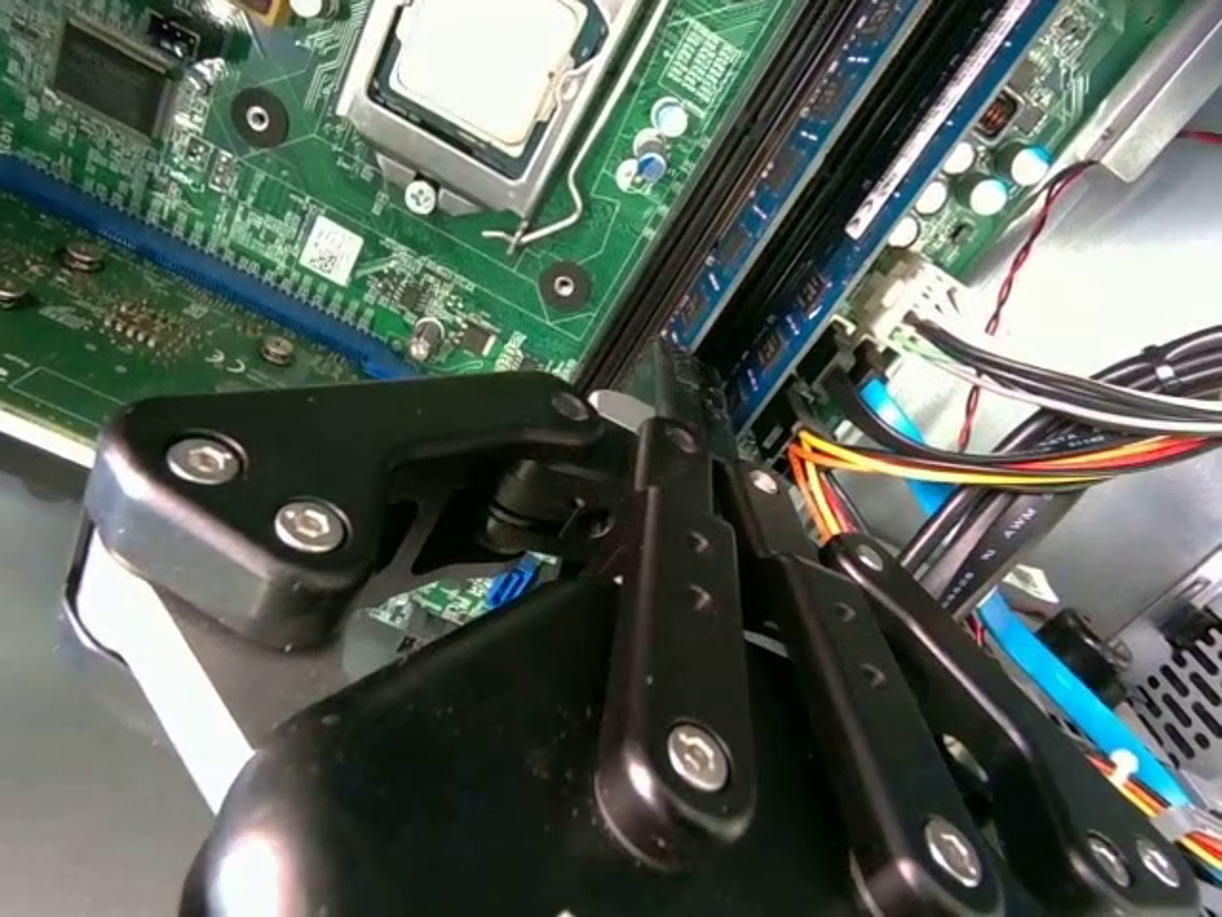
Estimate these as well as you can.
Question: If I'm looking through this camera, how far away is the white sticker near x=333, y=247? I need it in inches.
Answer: 6.9 in.

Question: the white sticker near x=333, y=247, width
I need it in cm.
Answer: 1.2 cm.

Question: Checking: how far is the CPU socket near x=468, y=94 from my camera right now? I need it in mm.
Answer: 154 mm.

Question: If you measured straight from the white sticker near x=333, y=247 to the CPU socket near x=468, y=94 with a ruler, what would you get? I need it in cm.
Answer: 4.9 cm.

